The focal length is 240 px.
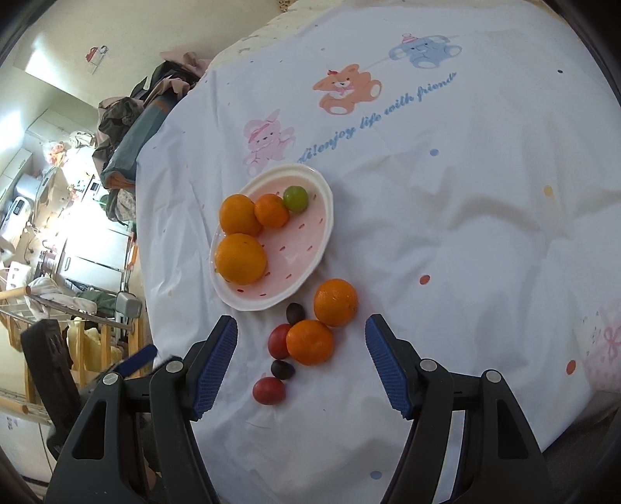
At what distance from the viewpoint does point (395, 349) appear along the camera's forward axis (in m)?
0.09

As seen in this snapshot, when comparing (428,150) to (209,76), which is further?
(209,76)

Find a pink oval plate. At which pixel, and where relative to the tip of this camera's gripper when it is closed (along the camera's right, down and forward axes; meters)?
(307, 248), offset (0.006, -0.047, 0.142)

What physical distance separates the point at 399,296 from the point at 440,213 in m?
0.09

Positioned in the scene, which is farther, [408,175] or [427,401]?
[408,175]

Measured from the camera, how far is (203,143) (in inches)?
19.37

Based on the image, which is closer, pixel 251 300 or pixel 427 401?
pixel 427 401

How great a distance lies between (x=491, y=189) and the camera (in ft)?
0.52

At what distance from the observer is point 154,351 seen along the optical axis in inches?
9.33

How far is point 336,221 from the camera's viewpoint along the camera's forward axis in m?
0.26

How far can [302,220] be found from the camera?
29.1cm

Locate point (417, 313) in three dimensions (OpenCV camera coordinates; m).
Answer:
(0.096, 0.046, 0.176)

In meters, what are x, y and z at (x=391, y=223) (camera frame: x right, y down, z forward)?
(0.087, -0.032, 0.216)

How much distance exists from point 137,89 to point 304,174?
1379 millimetres

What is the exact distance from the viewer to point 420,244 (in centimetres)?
19.6

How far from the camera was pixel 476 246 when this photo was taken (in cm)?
16.3

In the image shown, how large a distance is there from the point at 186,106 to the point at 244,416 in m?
0.85

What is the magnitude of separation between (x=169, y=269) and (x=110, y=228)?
2567 mm
